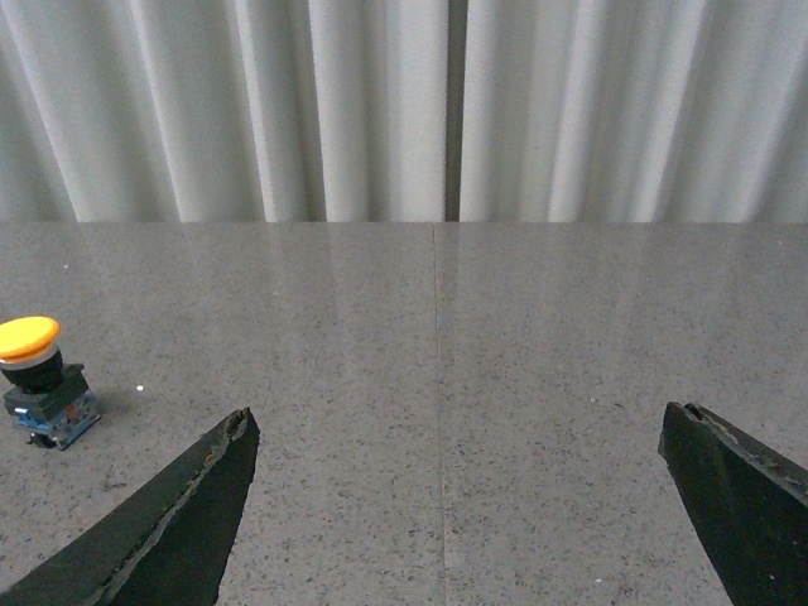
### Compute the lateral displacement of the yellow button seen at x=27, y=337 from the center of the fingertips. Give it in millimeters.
left 228

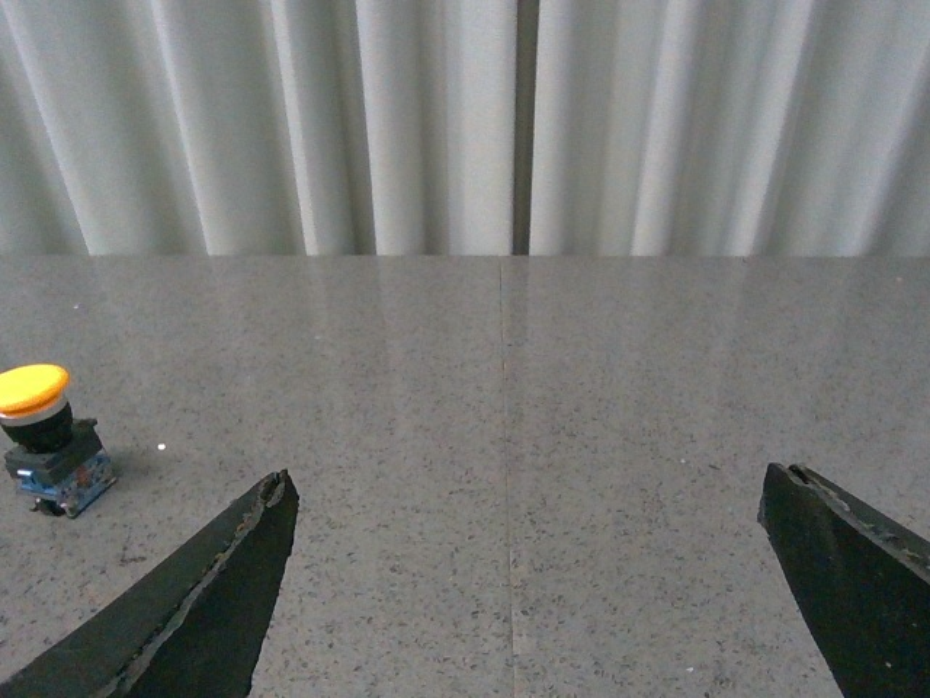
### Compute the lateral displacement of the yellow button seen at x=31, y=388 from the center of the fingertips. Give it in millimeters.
left 228

